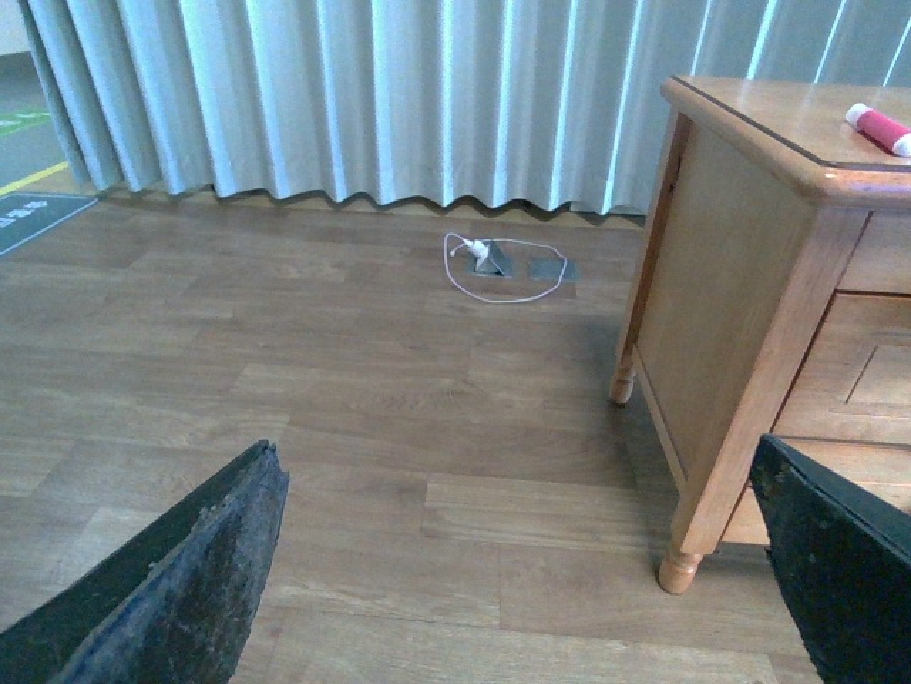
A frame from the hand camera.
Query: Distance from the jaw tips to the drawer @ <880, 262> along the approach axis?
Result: 30.1 cm along the approach axis.
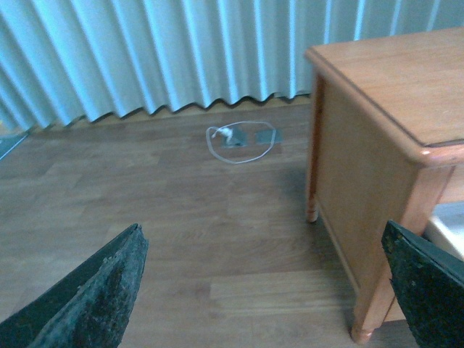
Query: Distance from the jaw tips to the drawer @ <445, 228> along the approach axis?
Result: 20.7 cm along the approach axis.
